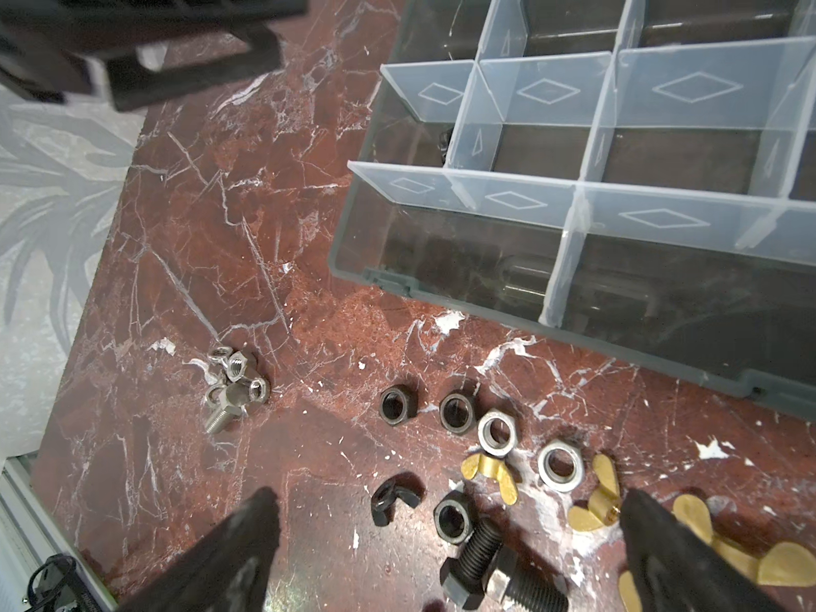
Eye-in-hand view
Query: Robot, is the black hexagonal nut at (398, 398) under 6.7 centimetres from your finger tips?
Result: no
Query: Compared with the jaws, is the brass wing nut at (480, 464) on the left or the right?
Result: Right!
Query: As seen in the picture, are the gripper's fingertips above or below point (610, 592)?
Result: In the picture, the gripper's fingertips are above point (610, 592).
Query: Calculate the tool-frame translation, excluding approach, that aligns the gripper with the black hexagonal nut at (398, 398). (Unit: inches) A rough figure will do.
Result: Move 1 inch left and 3 inches down.
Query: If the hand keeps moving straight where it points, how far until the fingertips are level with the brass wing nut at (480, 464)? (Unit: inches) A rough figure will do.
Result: About 3 inches, forward only.
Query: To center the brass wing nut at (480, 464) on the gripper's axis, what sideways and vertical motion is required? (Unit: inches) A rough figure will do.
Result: Move 1 inch right and 3 inches down.
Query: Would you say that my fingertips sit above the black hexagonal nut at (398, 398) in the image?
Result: No.
